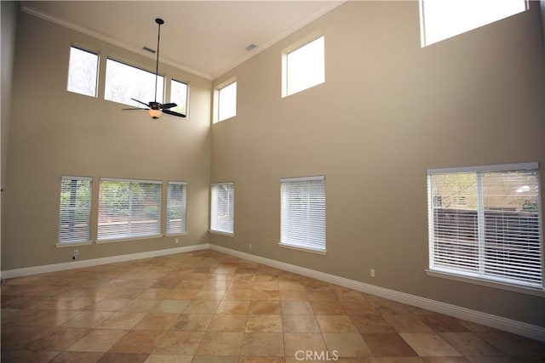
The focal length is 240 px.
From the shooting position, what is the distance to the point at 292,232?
17.2 feet

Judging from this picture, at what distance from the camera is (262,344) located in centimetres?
259

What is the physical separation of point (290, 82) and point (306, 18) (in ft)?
4.24

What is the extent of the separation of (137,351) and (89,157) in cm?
470

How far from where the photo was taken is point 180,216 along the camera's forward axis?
272 inches

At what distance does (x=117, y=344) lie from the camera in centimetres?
256

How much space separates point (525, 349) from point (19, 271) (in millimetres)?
7835

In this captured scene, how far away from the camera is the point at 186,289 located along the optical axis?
413cm

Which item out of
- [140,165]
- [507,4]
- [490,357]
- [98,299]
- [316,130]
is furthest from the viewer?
[140,165]

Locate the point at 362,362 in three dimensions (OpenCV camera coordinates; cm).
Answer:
(88, 177, 231)

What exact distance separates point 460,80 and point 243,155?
15.3ft

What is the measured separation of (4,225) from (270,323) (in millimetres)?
5298

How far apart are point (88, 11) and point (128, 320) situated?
5.86 meters

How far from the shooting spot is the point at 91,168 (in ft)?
17.9

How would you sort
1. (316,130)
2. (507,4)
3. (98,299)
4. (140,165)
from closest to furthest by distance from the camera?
(507,4)
(98,299)
(316,130)
(140,165)

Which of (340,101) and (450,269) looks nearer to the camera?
(450,269)

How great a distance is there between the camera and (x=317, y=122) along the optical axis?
478 centimetres

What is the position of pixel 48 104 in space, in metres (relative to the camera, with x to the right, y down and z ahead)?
(-4.75, -1.64, 5.00)

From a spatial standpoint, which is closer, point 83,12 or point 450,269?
point 450,269

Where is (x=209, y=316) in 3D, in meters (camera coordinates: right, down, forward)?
(-0.86, 1.83, 3.19)

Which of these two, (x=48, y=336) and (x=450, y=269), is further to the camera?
(x=450, y=269)

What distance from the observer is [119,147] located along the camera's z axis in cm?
585

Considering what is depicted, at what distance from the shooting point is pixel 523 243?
109 inches
